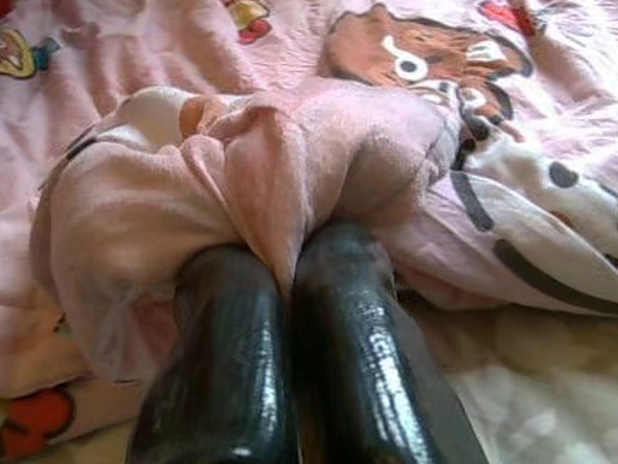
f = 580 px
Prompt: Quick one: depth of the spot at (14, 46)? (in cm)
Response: Somewhere near 53.6cm.

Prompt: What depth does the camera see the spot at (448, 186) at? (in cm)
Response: Estimated at 32.4cm.

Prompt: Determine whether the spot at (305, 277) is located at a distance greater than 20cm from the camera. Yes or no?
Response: No

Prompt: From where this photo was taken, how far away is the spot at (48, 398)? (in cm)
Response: I'd say 26.6cm.

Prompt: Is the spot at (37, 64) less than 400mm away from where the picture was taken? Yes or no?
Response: No

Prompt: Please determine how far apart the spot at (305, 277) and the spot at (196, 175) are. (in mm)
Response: ~31mm

